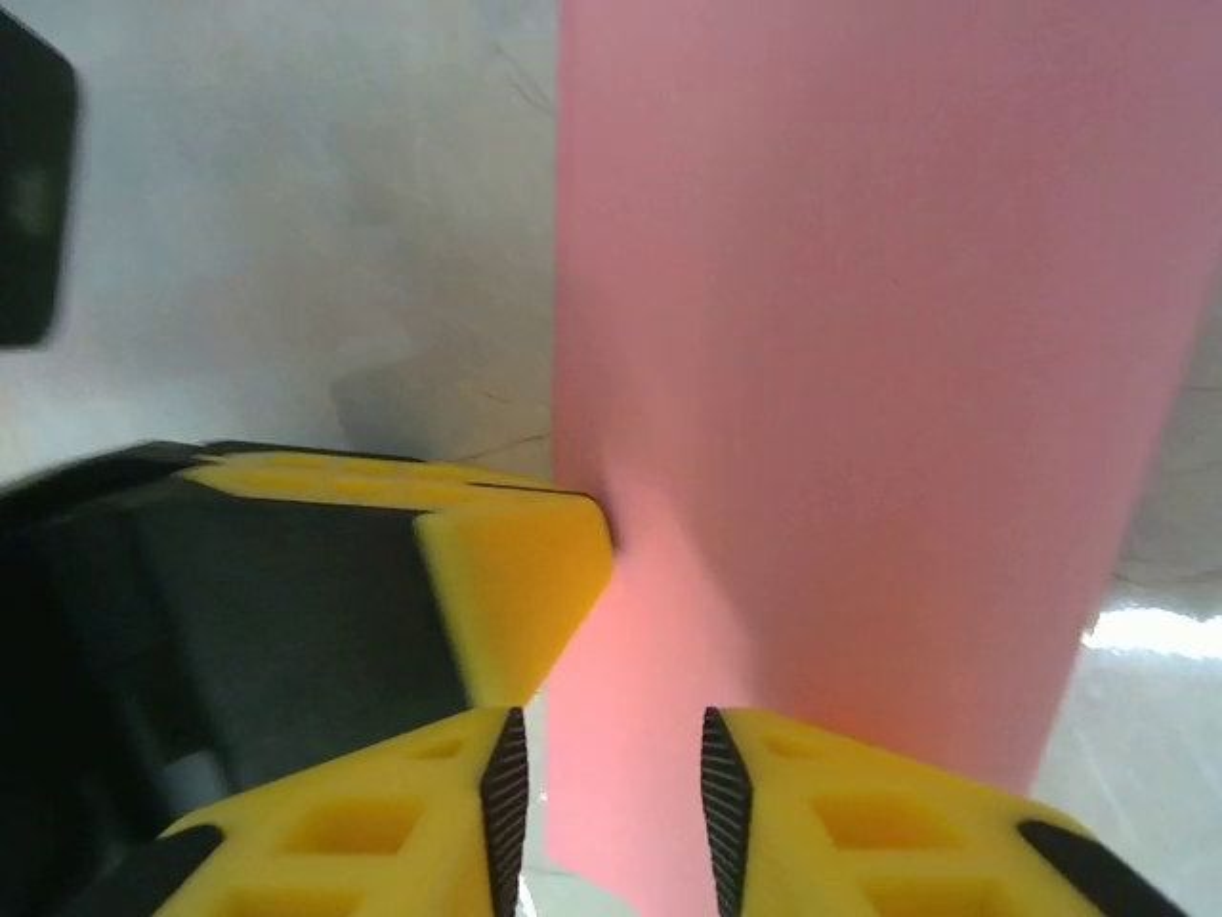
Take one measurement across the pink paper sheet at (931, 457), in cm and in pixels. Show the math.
Physical span: about 8.6 cm
Edge pixels: (556, 452), (1144, 461)
Span in pixels = sqrt((1144 - 556)^2 + (461 - 452)^2) = 588 px
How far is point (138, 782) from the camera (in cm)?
10.0
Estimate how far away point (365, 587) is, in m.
0.10
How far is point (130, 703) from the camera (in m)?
0.10
